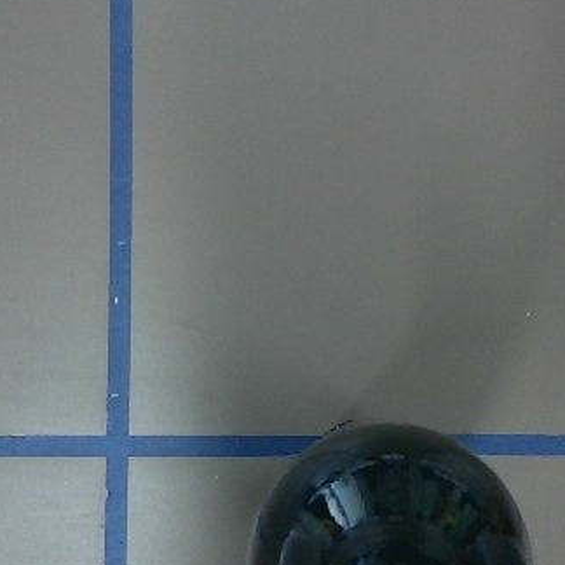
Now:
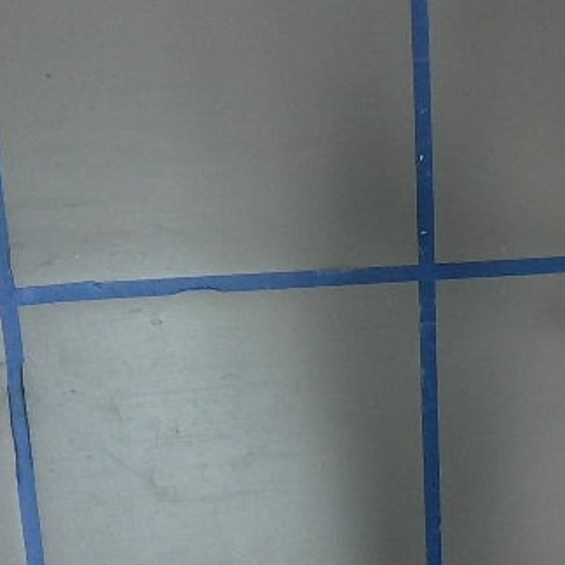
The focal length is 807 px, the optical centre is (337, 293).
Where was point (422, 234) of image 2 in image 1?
[113, 397]
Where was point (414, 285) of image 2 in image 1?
[100, 461]
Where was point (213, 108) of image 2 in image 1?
out of view
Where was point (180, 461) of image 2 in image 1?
out of view
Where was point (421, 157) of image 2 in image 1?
[114, 301]
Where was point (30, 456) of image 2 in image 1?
out of view
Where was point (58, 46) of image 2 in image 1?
out of view
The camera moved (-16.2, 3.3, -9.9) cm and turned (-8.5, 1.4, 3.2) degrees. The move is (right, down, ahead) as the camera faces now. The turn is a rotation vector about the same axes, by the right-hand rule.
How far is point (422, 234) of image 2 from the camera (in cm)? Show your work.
Same point in image 1: (113, 397)
Lens distortion: small
With the camera's turn undone = (113, 397) rotated by (8.5, -1.4, -3.2) degrees = (97, 290)
Disparity in x = 97 - 422 = -325 px
Pixels from centre = 97 - 337 = -240 px
Depth = (focal length * move right - pixels from centre * move ahead) / disparity = (807 * (-16.2) - (-240) * (-9.9)) / (-325) = (-13073.4 - 2376) / (-325) = -15449.4 / (-325) = 47.5 cm
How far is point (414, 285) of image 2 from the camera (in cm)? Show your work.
Same point in image 1: (100, 461)
Lens distortion: small
With the camera's turn undone = (100, 461) rotated by (8.5, -1.4, -3.2) degrees = (90, 353)
Disparity in x = 90 - 414 = -324 px
Pixels from centre = 90 - 337 = -247 px
Depth = (focal length * move right - pixels from centre * move ahead) / disparity = (807 * (-16.2) - (-247) * (-9.9)) / (-324) = (-13073.4 - 2445.3) / (-324) = -15518.7 / (-324) = 47.9 cm
